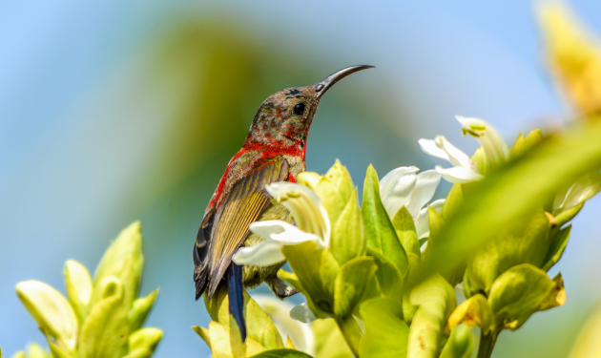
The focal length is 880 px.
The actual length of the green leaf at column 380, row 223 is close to 0.03 m.
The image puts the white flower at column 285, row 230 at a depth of 0.26 m.
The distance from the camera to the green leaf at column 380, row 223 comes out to 0.26 m.
